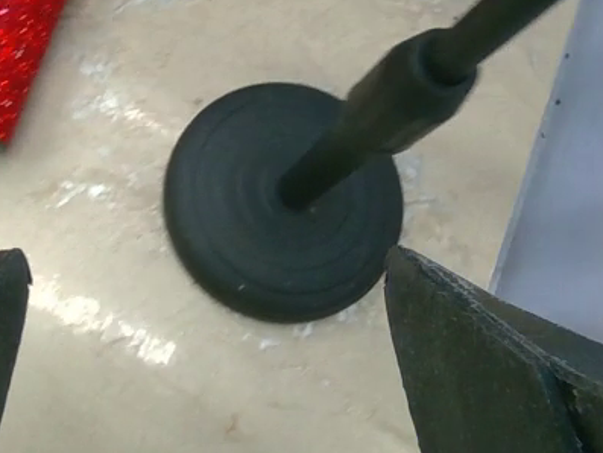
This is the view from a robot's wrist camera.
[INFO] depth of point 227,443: 27.7 cm.
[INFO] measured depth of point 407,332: 14.1 cm.
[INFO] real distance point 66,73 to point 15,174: 5.2 cm.
